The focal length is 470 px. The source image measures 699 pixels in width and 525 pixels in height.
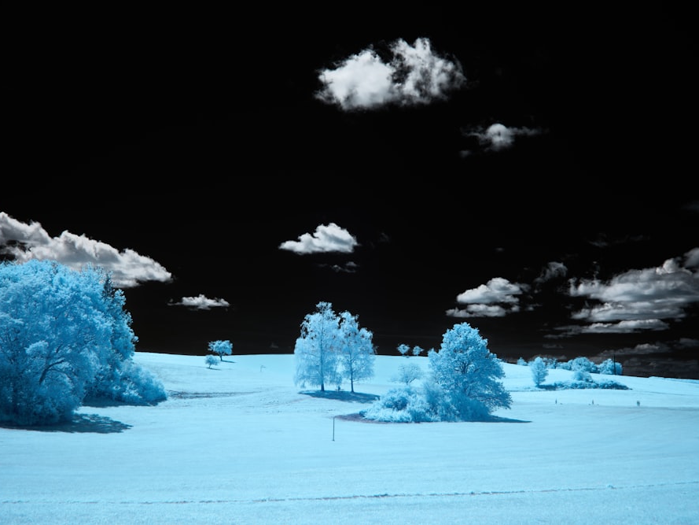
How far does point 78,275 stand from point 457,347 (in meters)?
31.5

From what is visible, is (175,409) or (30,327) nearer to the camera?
(30,327)

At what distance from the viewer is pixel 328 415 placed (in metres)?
40.4

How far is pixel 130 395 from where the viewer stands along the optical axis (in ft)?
147

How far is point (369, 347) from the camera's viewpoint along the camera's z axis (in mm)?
64154

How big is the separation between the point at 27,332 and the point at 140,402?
57.9 feet

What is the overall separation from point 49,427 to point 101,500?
71.6 ft

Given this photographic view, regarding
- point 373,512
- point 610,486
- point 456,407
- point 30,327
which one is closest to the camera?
point 373,512

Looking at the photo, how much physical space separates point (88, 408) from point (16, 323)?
12.8 meters

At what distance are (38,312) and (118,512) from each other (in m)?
26.2

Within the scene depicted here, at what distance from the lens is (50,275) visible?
33.1 m

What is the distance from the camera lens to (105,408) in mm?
39400

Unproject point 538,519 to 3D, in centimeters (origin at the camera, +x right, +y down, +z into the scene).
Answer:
(383, 518, 956)

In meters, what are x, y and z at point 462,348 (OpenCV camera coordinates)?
(10.00, 7.58, 41.73)

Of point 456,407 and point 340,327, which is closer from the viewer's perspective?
point 456,407

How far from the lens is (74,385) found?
103 feet

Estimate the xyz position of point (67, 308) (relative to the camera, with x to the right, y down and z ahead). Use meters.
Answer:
(-18.73, 3.09, 31.08)

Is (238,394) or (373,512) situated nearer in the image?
(373,512)

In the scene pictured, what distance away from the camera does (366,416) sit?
38170 millimetres

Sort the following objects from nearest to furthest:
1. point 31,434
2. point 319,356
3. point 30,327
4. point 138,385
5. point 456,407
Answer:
point 31,434, point 30,327, point 456,407, point 138,385, point 319,356

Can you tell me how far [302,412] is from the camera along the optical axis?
42.5 meters

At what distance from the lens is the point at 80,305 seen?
104ft

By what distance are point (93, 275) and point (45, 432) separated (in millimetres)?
18580
